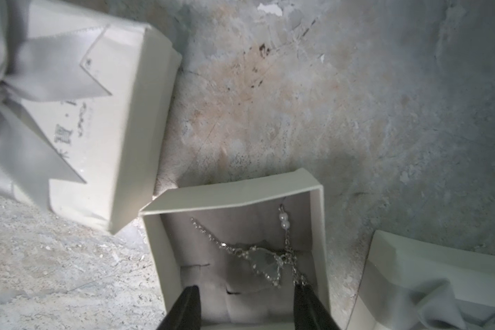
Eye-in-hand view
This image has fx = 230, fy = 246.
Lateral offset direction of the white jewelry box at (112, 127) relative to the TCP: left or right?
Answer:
Left for the white jewelry box at (112, 127).
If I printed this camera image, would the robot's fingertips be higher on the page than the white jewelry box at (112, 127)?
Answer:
No.
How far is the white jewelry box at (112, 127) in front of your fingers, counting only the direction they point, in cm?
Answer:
Around 1.8 centimetres to go.
